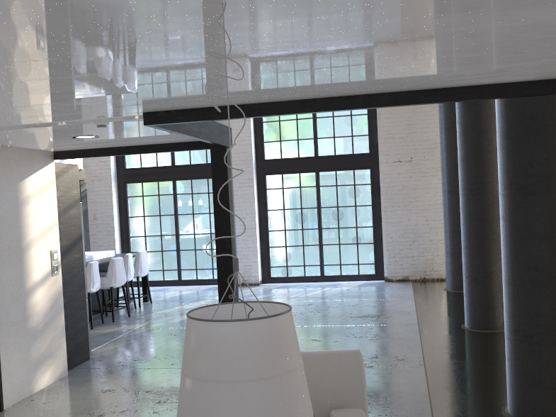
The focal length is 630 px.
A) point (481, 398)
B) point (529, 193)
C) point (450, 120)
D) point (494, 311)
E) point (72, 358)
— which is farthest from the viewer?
point (450, 120)

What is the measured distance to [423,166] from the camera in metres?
11.9

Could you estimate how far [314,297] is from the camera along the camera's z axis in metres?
10.6

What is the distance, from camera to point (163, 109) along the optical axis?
400 cm

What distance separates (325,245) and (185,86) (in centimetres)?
951

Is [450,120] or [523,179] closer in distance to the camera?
[523,179]

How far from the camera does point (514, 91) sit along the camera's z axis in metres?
3.65

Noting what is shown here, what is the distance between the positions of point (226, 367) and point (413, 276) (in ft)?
34.7

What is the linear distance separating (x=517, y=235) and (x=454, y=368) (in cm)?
197

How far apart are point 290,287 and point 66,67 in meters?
9.59

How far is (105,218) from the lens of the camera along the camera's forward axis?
13129mm

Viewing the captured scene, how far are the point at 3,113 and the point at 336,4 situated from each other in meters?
2.61

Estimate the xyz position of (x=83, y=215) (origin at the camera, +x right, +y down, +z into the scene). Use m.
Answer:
(-3.39, 0.12, 10.98)

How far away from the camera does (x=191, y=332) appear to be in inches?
73.3

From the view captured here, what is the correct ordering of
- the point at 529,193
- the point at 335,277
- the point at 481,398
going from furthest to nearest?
1. the point at 335,277
2. the point at 481,398
3. the point at 529,193

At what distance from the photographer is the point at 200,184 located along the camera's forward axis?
42.8 feet

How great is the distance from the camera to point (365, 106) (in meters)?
3.81

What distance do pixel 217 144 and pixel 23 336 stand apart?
8.16ft

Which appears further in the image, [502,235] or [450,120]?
[450,120]

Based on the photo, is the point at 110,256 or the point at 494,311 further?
the point at 110,256

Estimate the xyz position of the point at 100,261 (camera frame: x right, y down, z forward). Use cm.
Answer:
(-276, 82, 979)

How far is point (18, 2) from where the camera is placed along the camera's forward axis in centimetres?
185

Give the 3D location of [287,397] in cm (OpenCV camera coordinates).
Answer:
(3, 55, 181)
